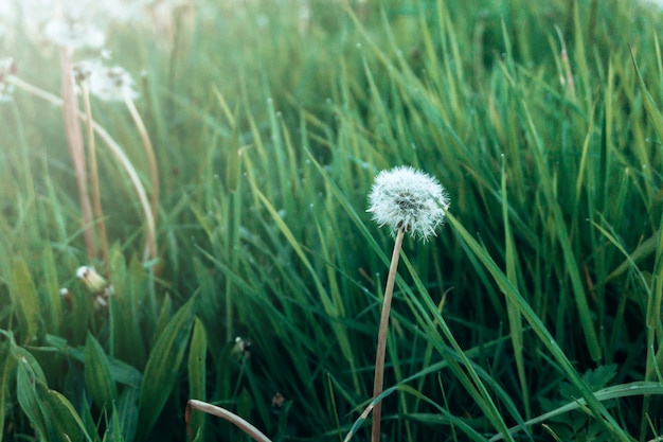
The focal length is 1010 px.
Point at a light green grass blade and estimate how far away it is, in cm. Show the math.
Location: (511, 307)
Endpoints: (502, 163), (527, 416)
Span in pixels = √((527 − 502)² + (416 − 163)²) = 254 px
Real span ≈ 15.7 cm
Depth = focal length × real span / span in pixels = 1010 × 15.7 / 254 = 62.4 cm
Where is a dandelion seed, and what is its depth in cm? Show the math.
Location: (408, 201)
Endpoints: (373, 188), (444, 216)
Span in pixels = √((444 − 373)² + (216 − 188)²) = 76 px
Real span ≈ 4.2 cm
Depth = focal length × real span / span in pixels = 1010 × 4.2 / 76 = 55.8 cm
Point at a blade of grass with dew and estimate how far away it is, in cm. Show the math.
Location: (562, 239)
Endpoints: (522, 101), (598, 359)
Span in pixels = √((598 − 522)² + (359 − 101)²) = 269 px
Real span ≈ 16.8 cm
Depth = focal length × real span / span in pixels = 1010 × 16.8 / 269 = 63.1 cm
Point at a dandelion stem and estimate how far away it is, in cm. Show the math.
Location: (75, 147)
Endpoints: (63, 48), (92, 255)
Span in pixels = √((92 − 63)² + (255 − 48)²) = 209 px
Real span ≈ 16.5 cm
Depth = focal length × real span / span in pixels = 1010 × 16.5 / 209 = 79.7 cm
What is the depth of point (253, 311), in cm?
70.4
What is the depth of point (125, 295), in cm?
71.9
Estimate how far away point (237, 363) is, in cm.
68.4
